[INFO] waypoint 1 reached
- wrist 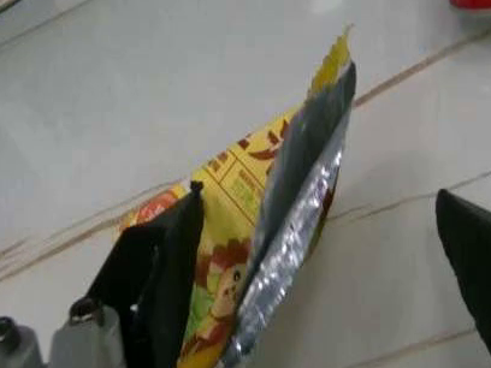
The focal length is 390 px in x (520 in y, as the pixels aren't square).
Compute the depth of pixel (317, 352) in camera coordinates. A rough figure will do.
13 centimeters

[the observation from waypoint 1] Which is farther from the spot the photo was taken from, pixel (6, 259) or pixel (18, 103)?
pixel (18, 103)

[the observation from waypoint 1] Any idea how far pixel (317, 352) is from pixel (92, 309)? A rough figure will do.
7 centimeters

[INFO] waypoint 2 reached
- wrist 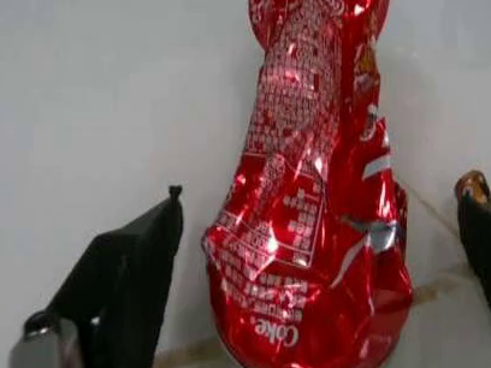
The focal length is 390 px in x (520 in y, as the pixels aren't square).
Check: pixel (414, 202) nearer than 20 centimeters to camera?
yep

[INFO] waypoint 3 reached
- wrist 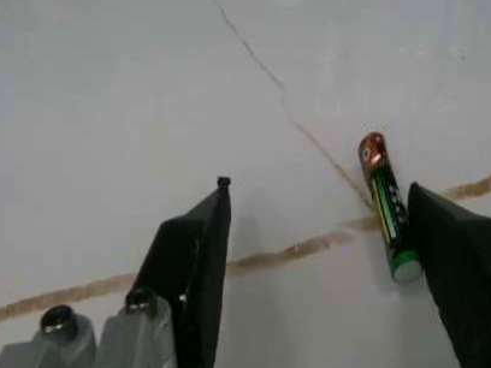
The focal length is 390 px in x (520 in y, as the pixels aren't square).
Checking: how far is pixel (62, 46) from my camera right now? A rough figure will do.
24 centimeters

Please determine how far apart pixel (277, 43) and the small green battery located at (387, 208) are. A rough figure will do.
10 centimeters

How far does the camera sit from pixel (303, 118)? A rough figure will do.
17 centimeters

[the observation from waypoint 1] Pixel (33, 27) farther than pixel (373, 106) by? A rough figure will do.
34 centimeters

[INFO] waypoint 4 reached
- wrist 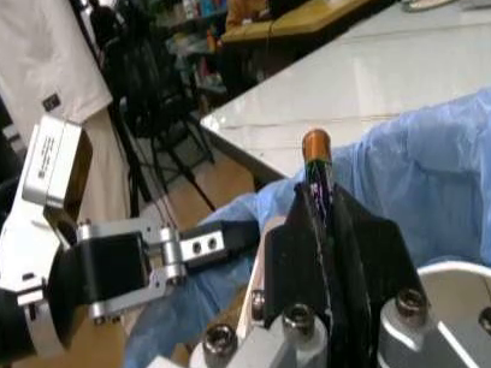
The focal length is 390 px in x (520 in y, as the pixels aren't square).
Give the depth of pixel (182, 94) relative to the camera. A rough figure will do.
346 centimeters

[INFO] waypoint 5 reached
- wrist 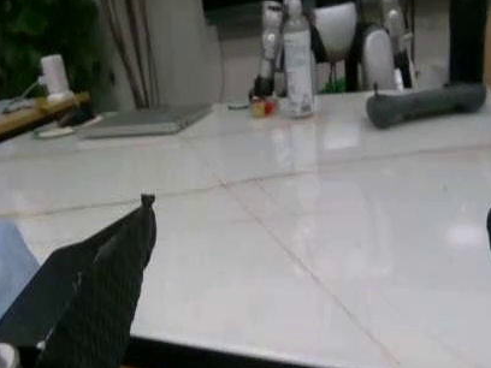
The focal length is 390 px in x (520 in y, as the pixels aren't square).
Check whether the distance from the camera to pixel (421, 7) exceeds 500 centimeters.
nope

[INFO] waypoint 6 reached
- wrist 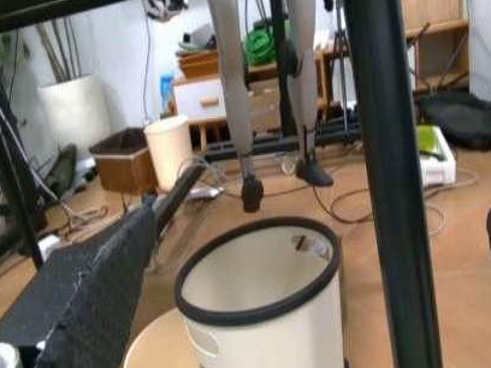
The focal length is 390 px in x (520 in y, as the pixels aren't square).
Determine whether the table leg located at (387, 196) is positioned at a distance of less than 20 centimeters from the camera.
nope

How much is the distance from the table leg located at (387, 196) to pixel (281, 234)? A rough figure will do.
30 centimeters

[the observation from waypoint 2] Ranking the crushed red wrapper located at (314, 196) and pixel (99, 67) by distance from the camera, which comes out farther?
pixel (99, 67)

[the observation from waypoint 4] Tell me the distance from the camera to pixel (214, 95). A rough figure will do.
339 centimeters

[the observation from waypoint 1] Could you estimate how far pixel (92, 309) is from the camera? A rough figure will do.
9 centimeters

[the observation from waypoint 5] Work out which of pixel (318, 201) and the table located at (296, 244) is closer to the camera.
the table located at (296, 244)

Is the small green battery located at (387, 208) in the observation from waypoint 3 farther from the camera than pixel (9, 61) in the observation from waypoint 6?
nope

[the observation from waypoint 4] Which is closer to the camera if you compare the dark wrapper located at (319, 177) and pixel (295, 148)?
the dark wrapper located at (319, 177)

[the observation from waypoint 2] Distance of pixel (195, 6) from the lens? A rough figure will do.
22 centimeters

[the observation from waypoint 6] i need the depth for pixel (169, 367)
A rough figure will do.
82 centimeters

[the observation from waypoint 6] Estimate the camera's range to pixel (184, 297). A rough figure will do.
53 centimeters

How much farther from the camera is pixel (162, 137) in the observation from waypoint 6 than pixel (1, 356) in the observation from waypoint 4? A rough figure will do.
188 centimeters

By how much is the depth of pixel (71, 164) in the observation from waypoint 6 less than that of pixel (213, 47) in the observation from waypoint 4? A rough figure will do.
63 centimeters

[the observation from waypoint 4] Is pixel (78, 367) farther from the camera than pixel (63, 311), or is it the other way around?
pixel (78, 367)

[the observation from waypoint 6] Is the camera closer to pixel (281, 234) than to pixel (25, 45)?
yep

